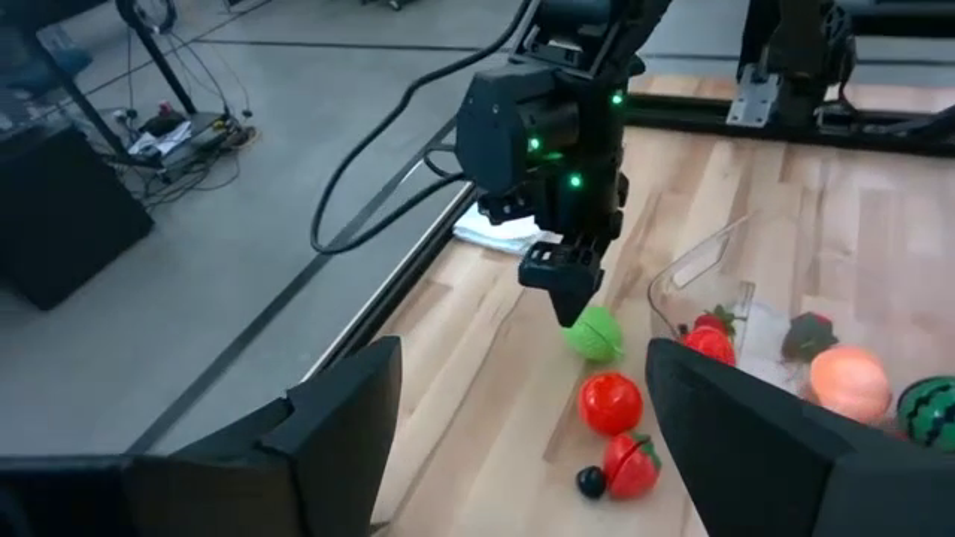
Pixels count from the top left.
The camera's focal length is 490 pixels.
the red fruit at [608, 397] real width = 0.05 m
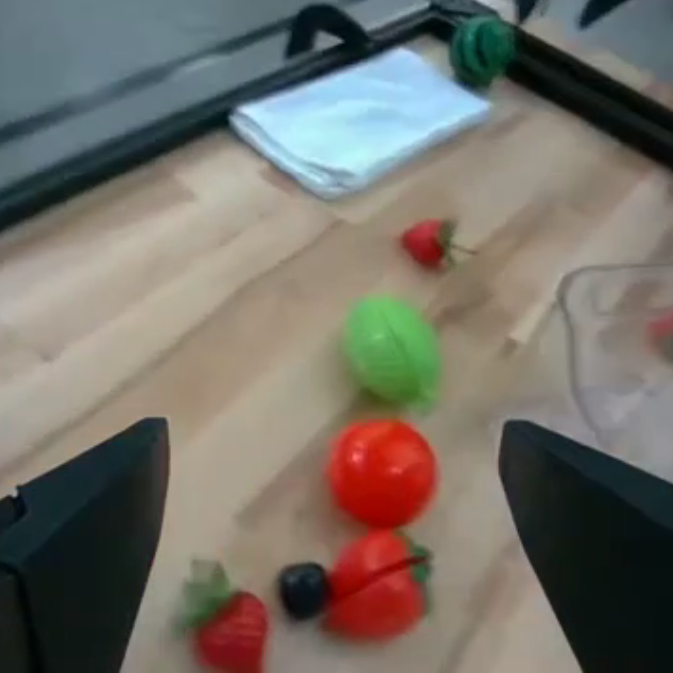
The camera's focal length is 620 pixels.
the green ball at [393, 347] real width = 0.05 m
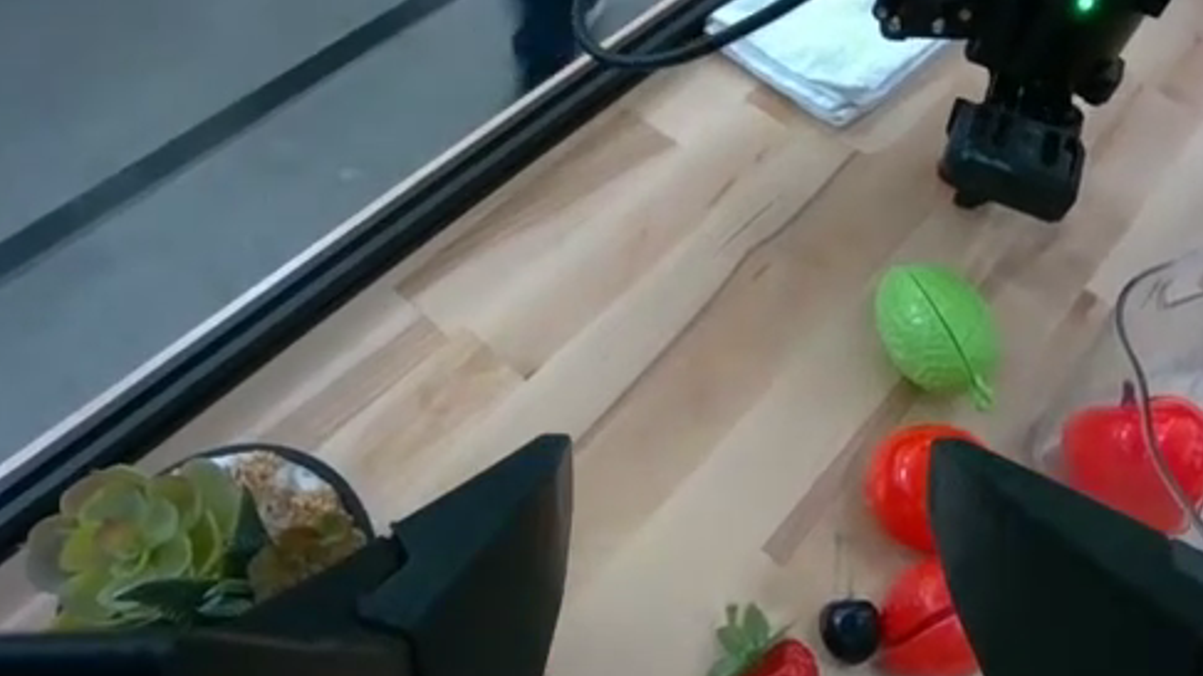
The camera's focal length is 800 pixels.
the green lime-like fruit at [934, 318] real width = 0.06 m
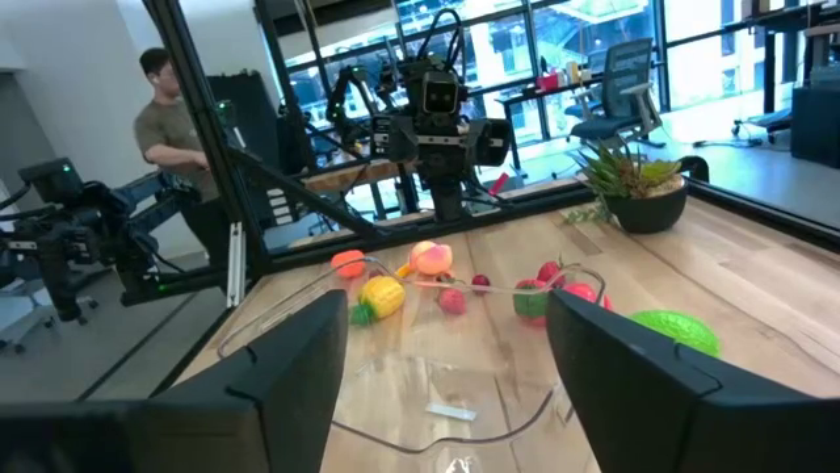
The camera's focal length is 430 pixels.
the yellow fruit at [383, 293] real width = 0.05 m
